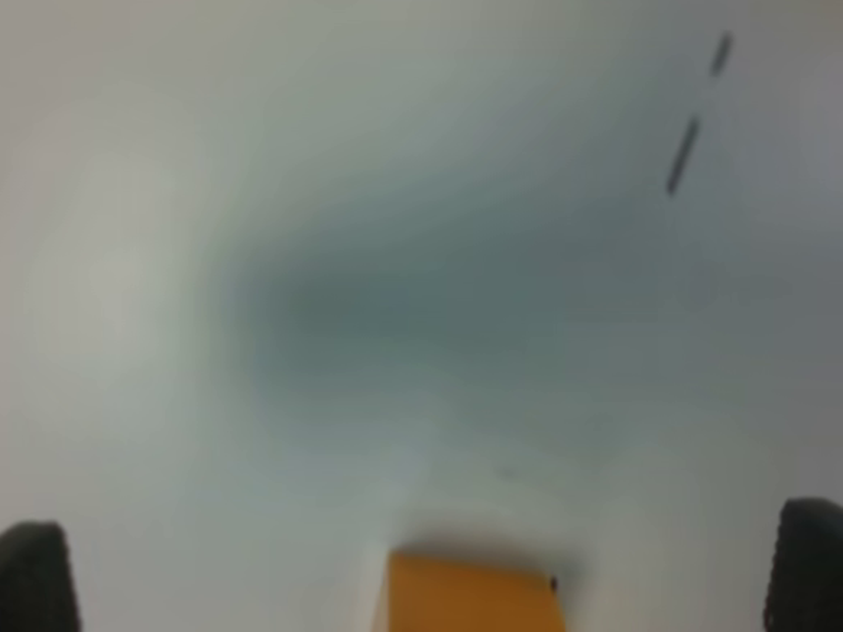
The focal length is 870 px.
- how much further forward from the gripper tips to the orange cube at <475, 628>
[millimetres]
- 52 millimetres
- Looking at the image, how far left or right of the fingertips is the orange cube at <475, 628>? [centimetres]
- 1.7 centimetres to the right
